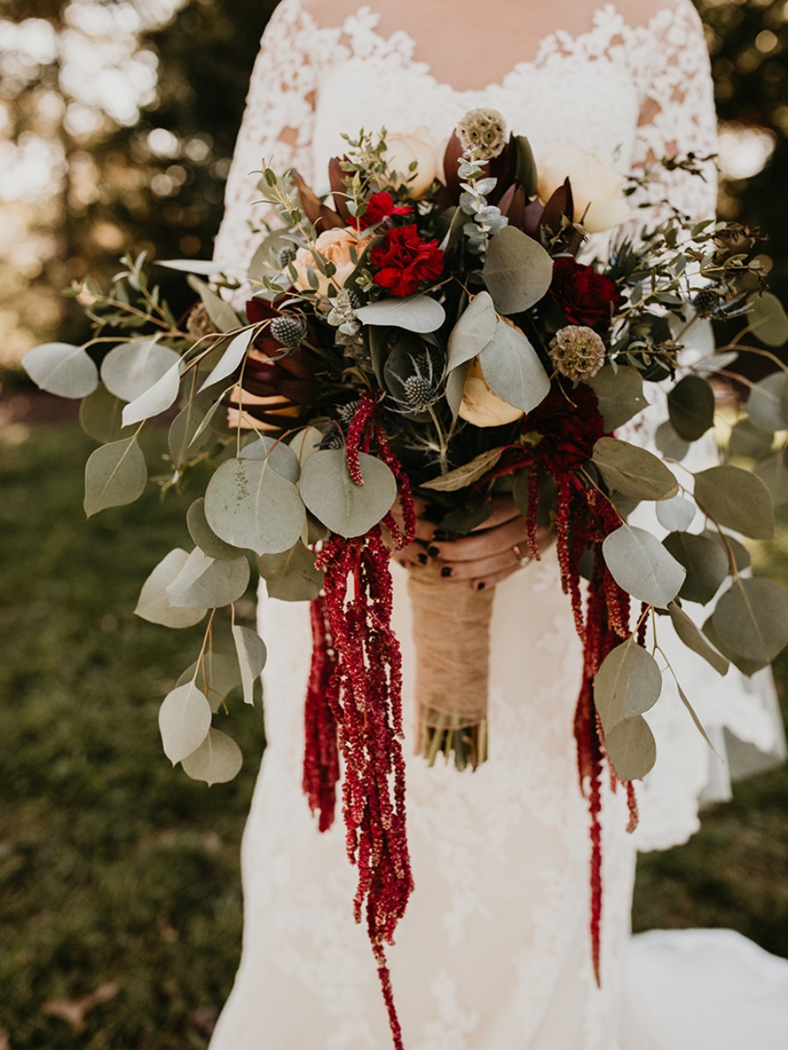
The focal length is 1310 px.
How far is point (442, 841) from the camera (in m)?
1.27
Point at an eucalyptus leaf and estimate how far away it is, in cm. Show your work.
Location: (253, 507)
Edge pixels: (211, 478), (299, 535)
Apparent span = √((299 - 211)² + (535 - 478)²) = 105 px
True span ≈ 6.6 cm
Depth = focal length × true span / apparent span = 1310 × 6.6 / 105 = 82.3 cm
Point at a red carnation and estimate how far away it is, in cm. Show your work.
Location: (566, 429)
Edge pixels: (552, 474), (580, 385)
Apparent span = √((580 - 552)² + (474 - 385)²) = 93 px
True span ≈ 6.5 cm
Depth = focal length × true span / apparent span = 1310 × 6.5 / 93 = 91.6 cm
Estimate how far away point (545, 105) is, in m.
1.16
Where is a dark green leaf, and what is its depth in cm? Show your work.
Location: (634, 471)
Edge pixels: (594, 447), (676, 493)
Apparent span = √((676 - 594)² + (493 - 447)²) = 94 px
True span ≈ 6.3 cm
Depth = focal length × true span / apparent span = 1310 × 6.3 / 94 = 87.8 cm
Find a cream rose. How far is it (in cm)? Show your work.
Location: (584, 185)
Edge pixels: (541, 149), (626, 220)
Apparent span = √((626 - 541)² + (220 - 149)²) = 111 px
True span ≈ 8.0 cm
Depth = focal length × true span / apparent span = 1310 × 8.0 / 111 = 94.4 cm
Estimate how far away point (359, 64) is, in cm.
119.6
